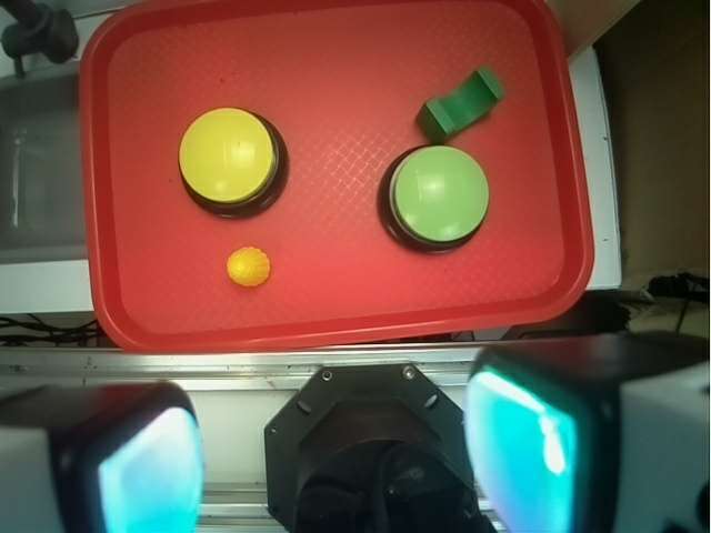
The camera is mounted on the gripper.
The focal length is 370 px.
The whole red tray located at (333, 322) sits 0.299 metres from the camera.
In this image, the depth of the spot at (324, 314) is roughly 0.301 metres.
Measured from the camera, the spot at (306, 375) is 0.283 metres away.
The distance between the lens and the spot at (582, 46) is 0.294 metres.
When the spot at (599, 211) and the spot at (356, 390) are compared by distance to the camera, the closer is the spot at (356, 390).
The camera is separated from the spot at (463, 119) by 0.285 metres.
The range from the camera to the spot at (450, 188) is 0.271 metres.
